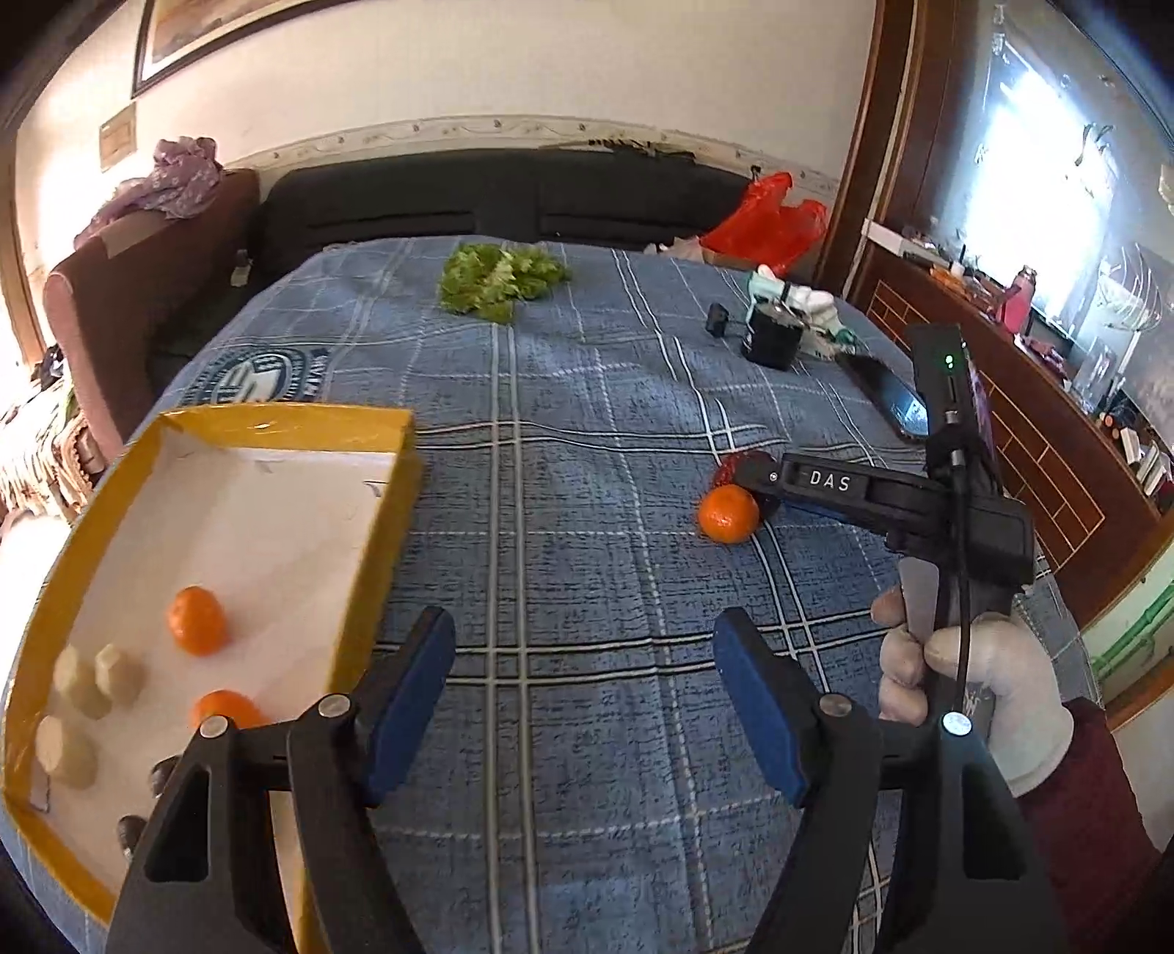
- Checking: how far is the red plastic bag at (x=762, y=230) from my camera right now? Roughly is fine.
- About 98 centimeters.
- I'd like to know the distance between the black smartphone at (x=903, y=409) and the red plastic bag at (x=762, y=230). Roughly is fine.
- About 86 centimeters.
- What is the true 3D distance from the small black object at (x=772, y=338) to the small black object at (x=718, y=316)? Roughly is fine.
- About 6 centimeters.
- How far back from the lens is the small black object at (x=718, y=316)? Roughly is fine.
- About 43 centimeters.
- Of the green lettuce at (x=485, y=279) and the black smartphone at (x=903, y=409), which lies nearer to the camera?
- The black smartphone.
